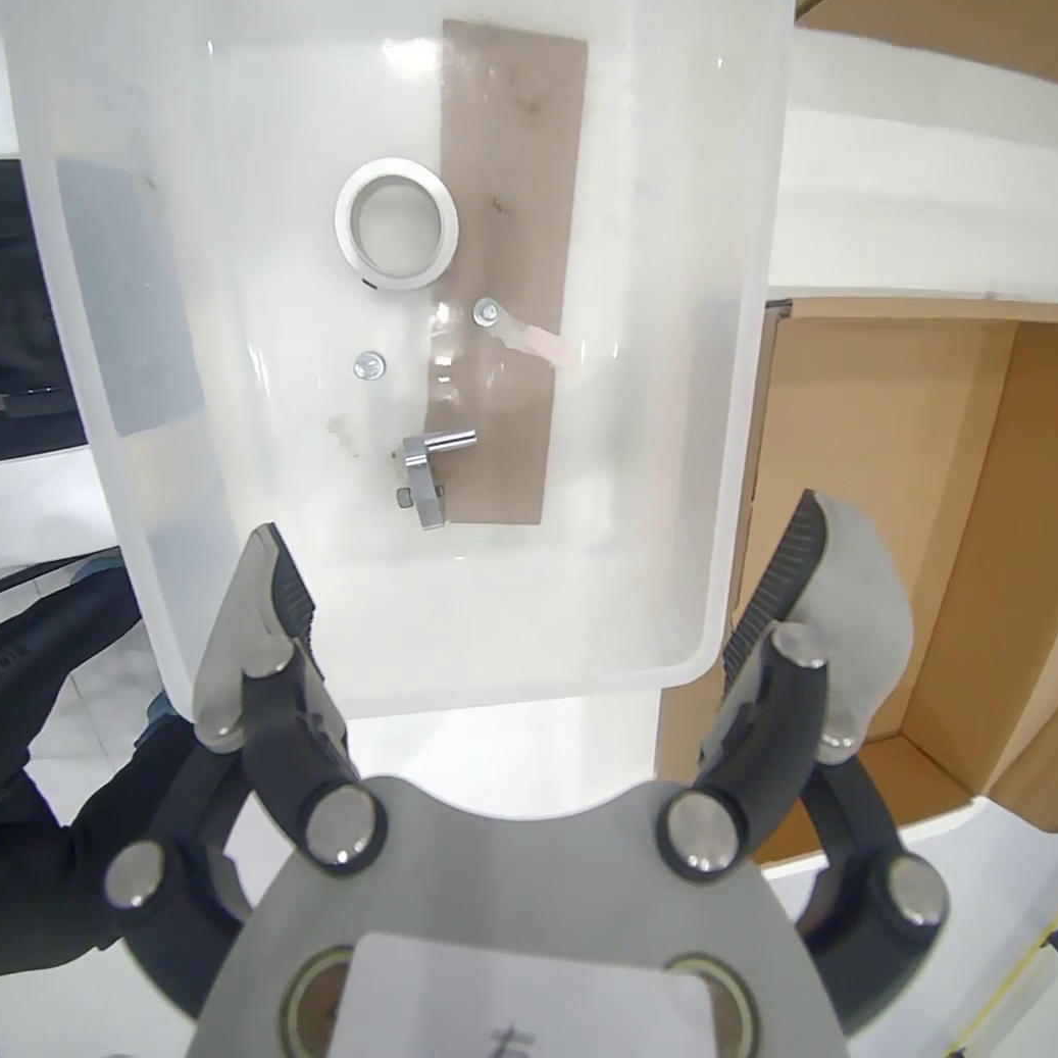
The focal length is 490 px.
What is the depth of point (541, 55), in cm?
19.3
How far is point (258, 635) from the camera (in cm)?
9.0
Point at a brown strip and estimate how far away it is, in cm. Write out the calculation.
Position in the image: (510, 185)
Edge pixels: (472, 523), (516, 30)
Size in the image = √((516 - 472)² + (523 - 30)²) = 495 px
Real size ≈ 21.6 cm
Depth = focal length × real size / size in the image = 490 × 21.6 / 495 = 21.4 cm
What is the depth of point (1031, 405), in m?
0.27
